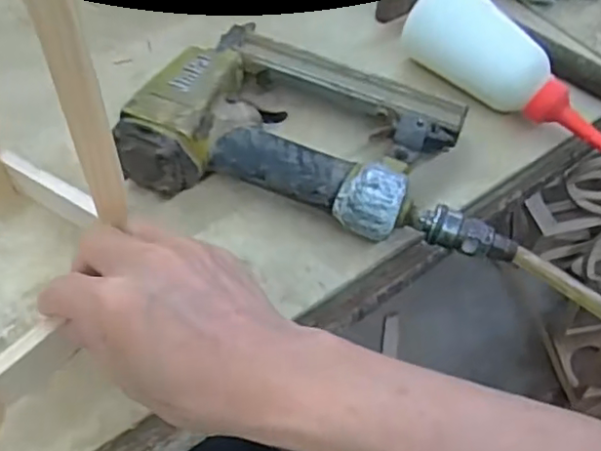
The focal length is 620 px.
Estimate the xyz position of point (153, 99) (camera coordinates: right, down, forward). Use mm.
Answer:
(-86, -74, 366)

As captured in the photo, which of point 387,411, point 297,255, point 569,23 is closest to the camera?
point 387,411

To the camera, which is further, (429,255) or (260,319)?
(429,255)

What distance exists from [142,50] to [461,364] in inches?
31.68

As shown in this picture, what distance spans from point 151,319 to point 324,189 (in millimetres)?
150

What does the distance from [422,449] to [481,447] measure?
2.1 cm

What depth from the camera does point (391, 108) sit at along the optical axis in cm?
40.4

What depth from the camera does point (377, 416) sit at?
0.760ft

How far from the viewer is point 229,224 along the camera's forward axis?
0.379 meters

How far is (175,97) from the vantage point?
37.0 centimetres

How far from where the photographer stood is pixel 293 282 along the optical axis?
1.172 ft

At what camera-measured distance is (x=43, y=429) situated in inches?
11.86

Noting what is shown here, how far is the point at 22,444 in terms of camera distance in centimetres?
29.6

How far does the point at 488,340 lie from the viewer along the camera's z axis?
107.4cm

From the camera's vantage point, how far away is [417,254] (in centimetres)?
41.0

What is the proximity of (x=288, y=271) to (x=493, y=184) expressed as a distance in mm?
155

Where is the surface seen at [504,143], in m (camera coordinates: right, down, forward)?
(0.144, -0.058, 0.440)

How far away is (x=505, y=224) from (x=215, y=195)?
989mm

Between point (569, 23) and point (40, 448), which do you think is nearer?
point (40, 448)

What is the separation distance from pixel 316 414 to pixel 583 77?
349mm

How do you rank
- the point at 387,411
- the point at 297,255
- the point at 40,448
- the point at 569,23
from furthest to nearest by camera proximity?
the point at 569,23 > the point at 297,255 > the point at 40,448 > the point at 387,411

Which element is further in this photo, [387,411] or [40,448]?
[40,448]

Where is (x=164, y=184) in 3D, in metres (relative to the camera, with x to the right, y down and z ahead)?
(-0.081, -0.024, 0.373)
